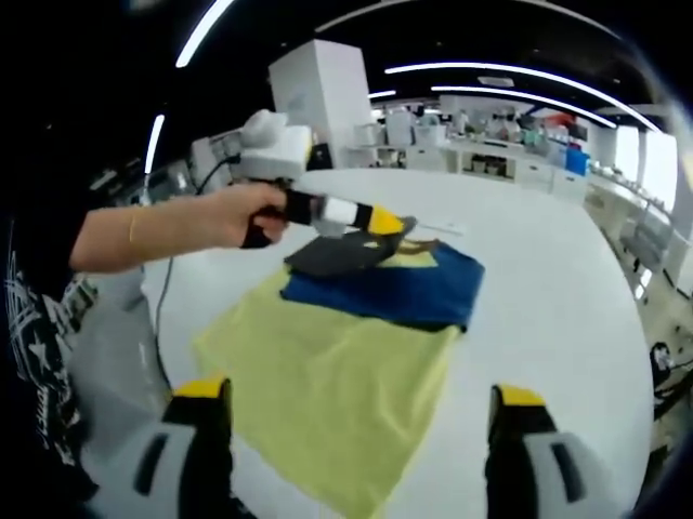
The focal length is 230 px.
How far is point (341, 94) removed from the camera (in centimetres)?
220.8

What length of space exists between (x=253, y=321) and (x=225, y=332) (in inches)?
2.12

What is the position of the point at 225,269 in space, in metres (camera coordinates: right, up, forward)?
(-0.316, 0.022, 0.486)

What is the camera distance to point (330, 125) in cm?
230.1

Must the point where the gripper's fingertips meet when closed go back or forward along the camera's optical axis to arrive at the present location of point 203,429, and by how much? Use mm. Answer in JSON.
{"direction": "back", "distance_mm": 74}

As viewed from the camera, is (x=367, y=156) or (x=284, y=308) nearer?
(x=284, y=308)

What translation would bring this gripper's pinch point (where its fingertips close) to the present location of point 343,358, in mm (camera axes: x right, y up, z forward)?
(-26, -39, 131)

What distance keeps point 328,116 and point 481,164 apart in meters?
3.30

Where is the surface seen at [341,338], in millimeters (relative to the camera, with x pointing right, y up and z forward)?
(-19, -77, 283)

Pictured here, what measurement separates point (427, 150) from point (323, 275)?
7.323 feet

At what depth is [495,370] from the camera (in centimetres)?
20.8

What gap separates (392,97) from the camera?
5.10m

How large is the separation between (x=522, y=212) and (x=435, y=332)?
1.757ft

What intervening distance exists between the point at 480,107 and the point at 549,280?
6.86m

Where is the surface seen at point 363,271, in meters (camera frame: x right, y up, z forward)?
(0.012, 0.012, 0.389)

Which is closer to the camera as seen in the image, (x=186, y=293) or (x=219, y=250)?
(x=186, y=293)

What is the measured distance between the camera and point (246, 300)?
0.38 m

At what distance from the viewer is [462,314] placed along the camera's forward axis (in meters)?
0.27

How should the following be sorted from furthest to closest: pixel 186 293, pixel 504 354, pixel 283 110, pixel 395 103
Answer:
pixel 395 103
pixel 283 110
pixel 186 293
pixel 504 354

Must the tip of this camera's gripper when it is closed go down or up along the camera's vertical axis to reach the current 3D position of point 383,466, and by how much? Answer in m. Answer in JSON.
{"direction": "down", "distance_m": 0.112}

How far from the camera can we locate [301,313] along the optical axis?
332 millimetres

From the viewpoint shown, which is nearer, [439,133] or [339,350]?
[339,350]

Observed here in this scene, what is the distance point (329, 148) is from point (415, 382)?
2.84 meters

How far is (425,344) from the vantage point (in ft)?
0.84

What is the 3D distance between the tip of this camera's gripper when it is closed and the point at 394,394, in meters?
0.11

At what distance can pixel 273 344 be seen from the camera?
0.29 meters

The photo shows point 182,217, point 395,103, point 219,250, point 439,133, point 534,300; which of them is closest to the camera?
point 182,217
